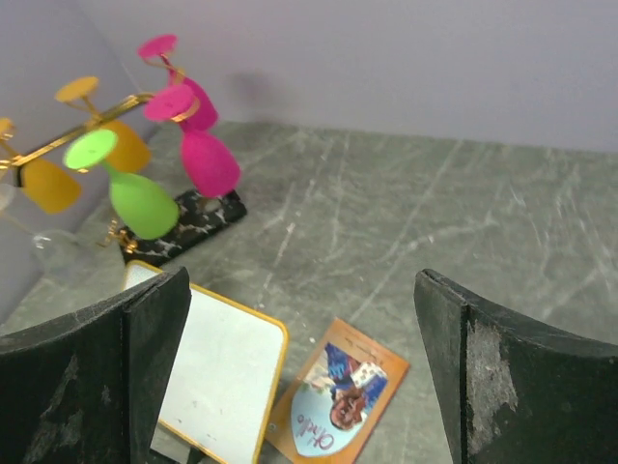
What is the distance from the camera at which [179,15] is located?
2.523 feet

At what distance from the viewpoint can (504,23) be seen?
0.569 meters

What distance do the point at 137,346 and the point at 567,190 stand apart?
2.455 feet

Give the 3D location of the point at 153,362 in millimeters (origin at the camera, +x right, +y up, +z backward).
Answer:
(-49, -39, -112)

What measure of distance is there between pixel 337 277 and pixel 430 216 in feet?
0.670

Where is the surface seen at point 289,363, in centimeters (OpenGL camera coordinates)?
(-4.2, -20.8, -58.5)

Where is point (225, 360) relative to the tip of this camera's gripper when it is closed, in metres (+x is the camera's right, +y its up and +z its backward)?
(-0.119, -0.159, -0.359)

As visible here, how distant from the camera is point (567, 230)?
61.7 centimetres

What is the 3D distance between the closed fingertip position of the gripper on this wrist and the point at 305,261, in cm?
53.9

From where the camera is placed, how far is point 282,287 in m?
0.667

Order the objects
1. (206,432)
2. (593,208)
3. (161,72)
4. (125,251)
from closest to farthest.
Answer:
1. (206,432)
2. (593,208)
3. (125,251)
4. (161,72)

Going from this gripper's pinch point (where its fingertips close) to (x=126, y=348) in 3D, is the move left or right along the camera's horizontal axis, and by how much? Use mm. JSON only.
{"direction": "left", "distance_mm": 45}

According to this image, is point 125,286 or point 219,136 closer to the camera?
point 125,286

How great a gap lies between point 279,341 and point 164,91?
39.2 cm

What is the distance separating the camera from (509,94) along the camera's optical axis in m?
0.661

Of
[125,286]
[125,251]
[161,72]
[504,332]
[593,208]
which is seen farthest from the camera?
[161,72]

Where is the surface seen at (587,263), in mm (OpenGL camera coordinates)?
(419, -53, -580)

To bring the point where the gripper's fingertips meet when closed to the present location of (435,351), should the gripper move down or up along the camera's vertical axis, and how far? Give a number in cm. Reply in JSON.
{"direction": "down", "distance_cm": 2.4}

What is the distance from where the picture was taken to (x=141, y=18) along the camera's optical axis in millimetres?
807

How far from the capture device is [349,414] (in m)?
0.522

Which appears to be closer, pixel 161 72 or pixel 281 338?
pixel 281 338

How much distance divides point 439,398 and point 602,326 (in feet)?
1.797

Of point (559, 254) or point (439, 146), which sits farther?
point (439, 146)

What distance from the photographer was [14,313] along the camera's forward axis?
0.760 meters

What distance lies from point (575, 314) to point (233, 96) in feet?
2.671

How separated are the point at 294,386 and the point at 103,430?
1.659 ft

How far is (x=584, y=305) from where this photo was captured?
0.546 metres
